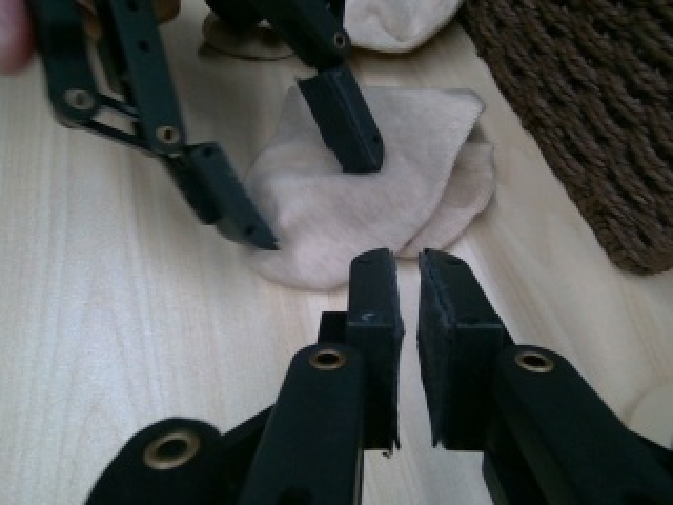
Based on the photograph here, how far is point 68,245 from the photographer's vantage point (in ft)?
0.563

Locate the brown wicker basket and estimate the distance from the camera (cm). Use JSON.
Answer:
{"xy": [671, 116], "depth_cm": 14.2}

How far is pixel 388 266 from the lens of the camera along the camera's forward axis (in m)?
0.090

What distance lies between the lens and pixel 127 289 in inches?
6.47

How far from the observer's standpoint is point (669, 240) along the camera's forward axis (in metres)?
0.152

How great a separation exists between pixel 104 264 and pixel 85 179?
0.041m

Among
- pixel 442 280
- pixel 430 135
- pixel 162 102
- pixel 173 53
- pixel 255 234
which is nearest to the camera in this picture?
pixel 442 280

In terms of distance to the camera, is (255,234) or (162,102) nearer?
(162,102)

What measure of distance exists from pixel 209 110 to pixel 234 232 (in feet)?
0.267

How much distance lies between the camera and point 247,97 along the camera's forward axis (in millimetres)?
214

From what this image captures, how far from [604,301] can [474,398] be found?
13.1 centimetres

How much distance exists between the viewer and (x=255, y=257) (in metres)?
0.171

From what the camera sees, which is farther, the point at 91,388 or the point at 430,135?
the point at 430,135

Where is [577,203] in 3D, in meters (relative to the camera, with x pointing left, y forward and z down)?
(-0.103, 0.190, -0.021)

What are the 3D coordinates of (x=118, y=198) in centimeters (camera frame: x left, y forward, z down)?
(8.5, 18.3, -2.1)

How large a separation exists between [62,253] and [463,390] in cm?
15.7

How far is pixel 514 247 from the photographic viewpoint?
18.1 centimetres

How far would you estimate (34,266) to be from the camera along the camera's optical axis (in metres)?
0.167
